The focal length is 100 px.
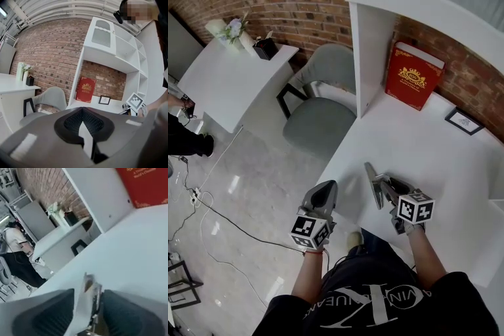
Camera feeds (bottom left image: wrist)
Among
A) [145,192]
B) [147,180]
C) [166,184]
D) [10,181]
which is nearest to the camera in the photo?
[166,184]

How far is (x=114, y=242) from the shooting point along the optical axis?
0.889 feet

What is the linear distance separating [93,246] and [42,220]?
213.3cm

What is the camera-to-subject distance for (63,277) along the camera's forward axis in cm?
27.5

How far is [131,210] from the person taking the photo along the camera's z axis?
1.230 feet

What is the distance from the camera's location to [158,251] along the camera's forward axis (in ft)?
0.52

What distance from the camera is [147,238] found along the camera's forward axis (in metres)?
0.20

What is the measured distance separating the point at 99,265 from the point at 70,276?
0.08 m

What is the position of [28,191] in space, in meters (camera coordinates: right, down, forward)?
(-1.515, -1.577, 2.293)

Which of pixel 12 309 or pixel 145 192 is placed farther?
pixel 145 192

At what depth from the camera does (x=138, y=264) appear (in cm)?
16.7

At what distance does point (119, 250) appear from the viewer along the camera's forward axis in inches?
9.02

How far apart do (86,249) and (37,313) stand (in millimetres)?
271

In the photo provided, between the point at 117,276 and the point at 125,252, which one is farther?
the point at 125,252

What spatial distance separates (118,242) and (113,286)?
13.0 centimetres

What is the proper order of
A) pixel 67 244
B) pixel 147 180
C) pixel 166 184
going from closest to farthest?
pixel 166 184
pixel 147 180
pixel 67 244

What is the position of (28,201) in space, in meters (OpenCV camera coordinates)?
(-1.480, -1.298, 2.365)

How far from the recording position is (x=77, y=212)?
1.10m

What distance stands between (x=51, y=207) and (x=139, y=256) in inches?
43.30

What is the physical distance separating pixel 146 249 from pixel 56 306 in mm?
181

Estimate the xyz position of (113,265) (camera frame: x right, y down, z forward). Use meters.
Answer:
(0.058, 0.029, 0.203)

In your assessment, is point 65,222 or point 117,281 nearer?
point 117,281

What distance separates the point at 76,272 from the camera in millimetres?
262
